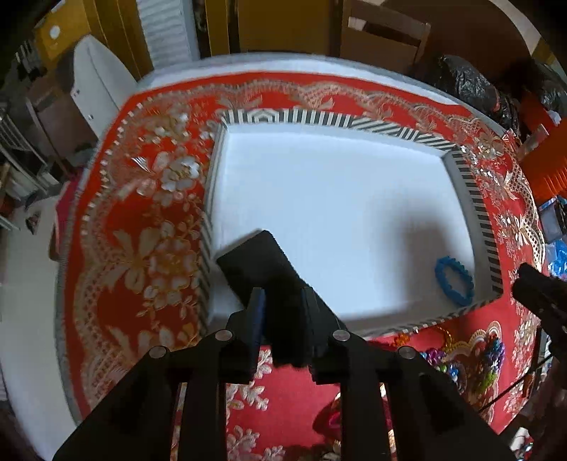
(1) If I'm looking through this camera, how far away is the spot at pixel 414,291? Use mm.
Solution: About 188 millimeters.
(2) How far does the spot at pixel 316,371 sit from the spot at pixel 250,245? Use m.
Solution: About 0.119 meters.
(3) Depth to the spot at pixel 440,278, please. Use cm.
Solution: About 19.0 centimeters.
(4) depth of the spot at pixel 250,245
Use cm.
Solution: About 17.1 centimeters.
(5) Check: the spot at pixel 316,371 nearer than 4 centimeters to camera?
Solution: No.
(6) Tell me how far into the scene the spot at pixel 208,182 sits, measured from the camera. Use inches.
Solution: About 6.9 inches.
